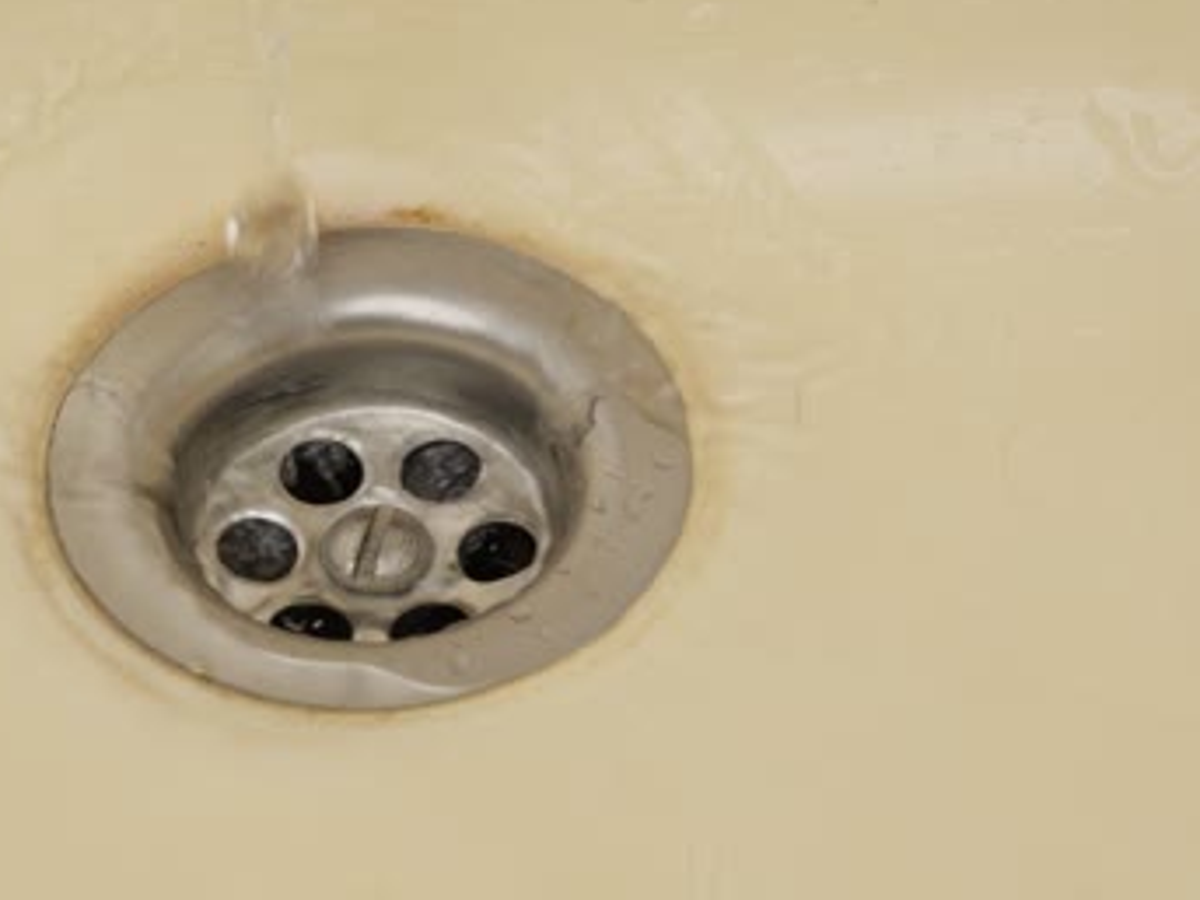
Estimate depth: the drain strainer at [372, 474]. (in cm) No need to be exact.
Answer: 42
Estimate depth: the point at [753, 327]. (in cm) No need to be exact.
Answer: 43
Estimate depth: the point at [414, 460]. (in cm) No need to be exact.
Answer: 43
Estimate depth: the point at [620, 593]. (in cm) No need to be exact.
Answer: 40
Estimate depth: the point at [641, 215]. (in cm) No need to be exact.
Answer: 44
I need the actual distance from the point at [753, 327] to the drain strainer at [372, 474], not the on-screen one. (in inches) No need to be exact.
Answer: 2
